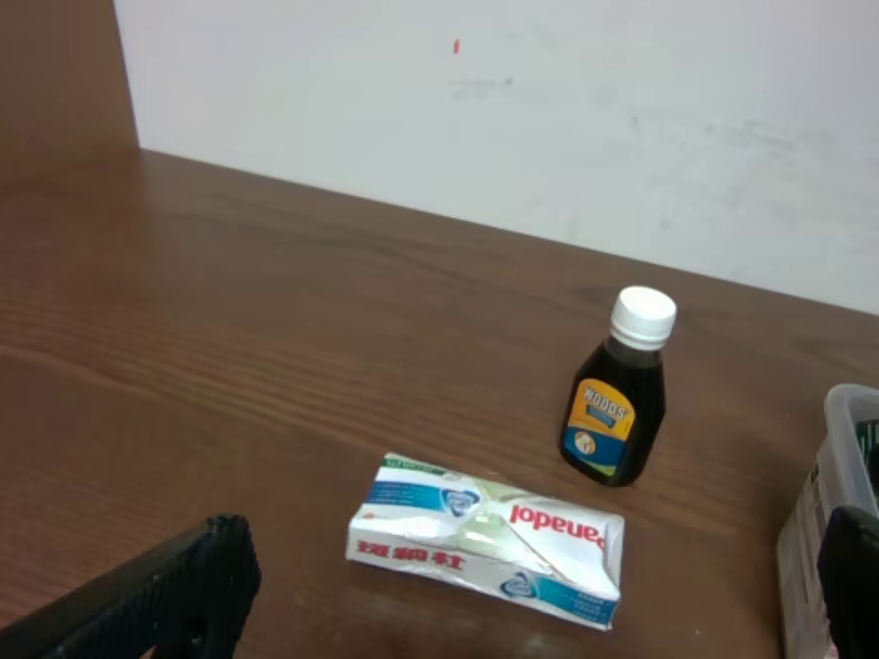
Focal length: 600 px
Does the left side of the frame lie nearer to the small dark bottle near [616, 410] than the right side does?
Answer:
No.
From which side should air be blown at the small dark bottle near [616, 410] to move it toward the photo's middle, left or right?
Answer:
Right.
